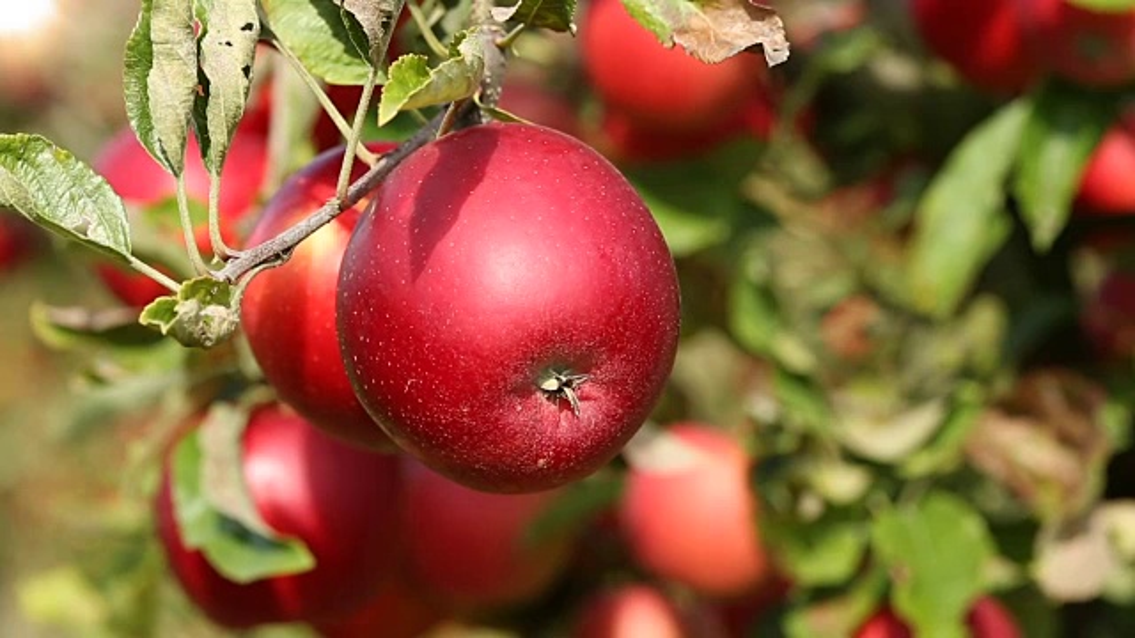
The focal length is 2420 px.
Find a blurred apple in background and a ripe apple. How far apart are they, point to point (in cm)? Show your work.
Blurred apple in background: pixel (694, 511), depth ≈ 93.9 cm
Ripe apple: pixel (509, 309), depth ≈ 51.6 cm
Offset across the image ≈ 9.8 cm
Depth offset = 93.9 - 51.6 = 42.3 cm
Distance = sqrt(offset across the image^2 + depth offset^2) = sqrt(9.8^2 + 42.3^2) = 43.4 cm
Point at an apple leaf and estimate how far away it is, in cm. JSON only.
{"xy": [963, 213], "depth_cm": 82.2}
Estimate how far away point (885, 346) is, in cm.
92.2
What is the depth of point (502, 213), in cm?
52.0
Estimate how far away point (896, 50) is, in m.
0.929
